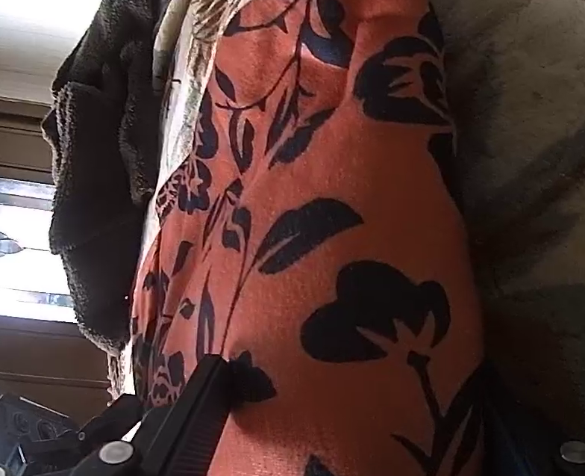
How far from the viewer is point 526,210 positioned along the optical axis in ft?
0.346

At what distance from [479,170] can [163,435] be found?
10.5 centimetres

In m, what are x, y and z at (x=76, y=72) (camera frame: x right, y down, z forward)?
(-0.327, -0.243, 0.600)

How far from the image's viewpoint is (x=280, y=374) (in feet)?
0.323

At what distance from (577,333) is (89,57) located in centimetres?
70.2

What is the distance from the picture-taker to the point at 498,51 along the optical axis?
0.118 meters

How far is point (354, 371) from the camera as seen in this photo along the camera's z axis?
0.293 ft

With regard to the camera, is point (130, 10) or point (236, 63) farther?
point (130, 10)

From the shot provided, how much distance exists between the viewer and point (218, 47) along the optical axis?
0.169 meters

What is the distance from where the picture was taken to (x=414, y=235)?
0.098 meters

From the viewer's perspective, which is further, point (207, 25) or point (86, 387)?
point (86, 387)

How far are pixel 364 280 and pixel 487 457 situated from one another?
0.160ft

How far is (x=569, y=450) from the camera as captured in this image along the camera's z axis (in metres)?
0.069

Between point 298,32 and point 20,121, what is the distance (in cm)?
125.9

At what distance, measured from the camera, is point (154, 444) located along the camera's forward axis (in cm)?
8.4

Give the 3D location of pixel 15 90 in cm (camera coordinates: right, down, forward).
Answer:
(-80.8, -41.6, 109.8)

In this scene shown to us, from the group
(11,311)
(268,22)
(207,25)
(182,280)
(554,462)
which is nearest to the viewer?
(554,462)
